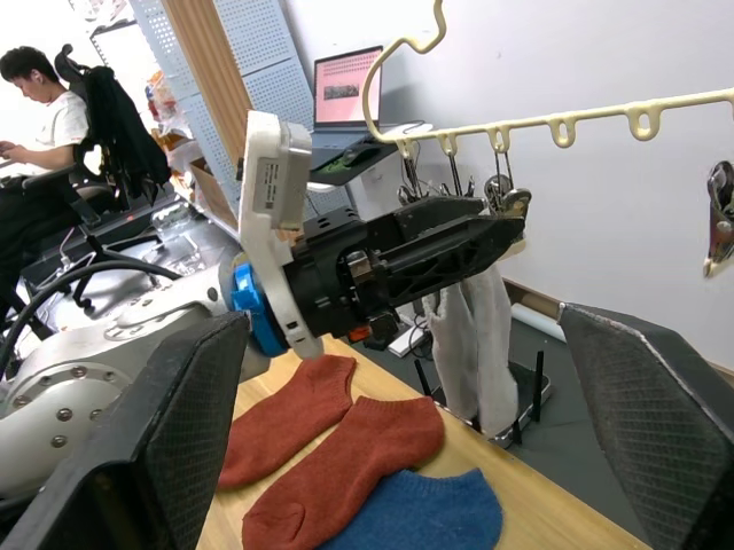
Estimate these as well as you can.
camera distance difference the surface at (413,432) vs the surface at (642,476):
31.7 cm
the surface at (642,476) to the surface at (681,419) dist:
1.6 cm
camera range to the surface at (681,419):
6.5 cm
